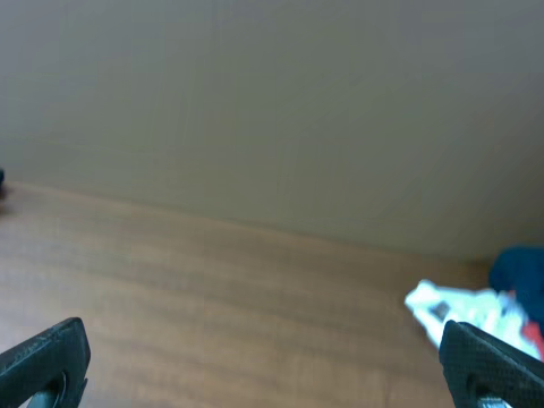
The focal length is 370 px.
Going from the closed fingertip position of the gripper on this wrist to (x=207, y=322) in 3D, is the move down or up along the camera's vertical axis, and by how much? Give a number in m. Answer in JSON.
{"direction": "down", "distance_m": 0.097}

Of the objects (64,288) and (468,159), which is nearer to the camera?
(64,288)

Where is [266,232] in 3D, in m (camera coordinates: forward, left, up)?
(0.635, 0.009, -0.050)

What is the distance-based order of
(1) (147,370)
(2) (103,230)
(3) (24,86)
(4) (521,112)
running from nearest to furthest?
(1) (147,370)
(4) (521,112)
(2) (103,230)
(3) (24,86)

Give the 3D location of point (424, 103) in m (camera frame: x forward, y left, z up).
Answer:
(0.525, -0.219, 0.144)

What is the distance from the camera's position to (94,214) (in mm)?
632

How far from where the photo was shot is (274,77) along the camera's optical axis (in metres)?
0.553

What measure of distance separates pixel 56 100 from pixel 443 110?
640mm

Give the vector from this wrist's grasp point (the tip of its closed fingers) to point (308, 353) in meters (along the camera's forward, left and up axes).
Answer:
(0.285, -0.038, -0.120)

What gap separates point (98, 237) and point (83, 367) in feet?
1.680

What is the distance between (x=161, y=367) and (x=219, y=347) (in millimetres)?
60

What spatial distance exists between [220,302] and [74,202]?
0.393m

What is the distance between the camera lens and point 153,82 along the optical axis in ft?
1.947

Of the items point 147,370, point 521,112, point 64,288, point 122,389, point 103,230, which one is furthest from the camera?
point 103,230

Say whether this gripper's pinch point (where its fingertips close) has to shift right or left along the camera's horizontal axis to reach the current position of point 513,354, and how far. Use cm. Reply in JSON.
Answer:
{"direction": "right", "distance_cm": 4.8}

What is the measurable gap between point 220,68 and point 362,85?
21.6cm

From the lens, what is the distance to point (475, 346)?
81 mm

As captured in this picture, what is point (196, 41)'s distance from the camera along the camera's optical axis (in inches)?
21.84

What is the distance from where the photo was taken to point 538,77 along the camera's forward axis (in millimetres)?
483

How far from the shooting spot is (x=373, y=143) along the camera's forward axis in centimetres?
56.3

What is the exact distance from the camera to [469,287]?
1.760ft

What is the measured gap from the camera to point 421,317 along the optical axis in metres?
0.440

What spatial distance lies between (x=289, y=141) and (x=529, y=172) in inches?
14.15

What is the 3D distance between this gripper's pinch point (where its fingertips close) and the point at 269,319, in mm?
343

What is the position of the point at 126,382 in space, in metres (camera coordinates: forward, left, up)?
(0.322, 0.128, -0.157)

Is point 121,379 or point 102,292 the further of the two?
point 102,292

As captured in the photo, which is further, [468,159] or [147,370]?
[468,159]
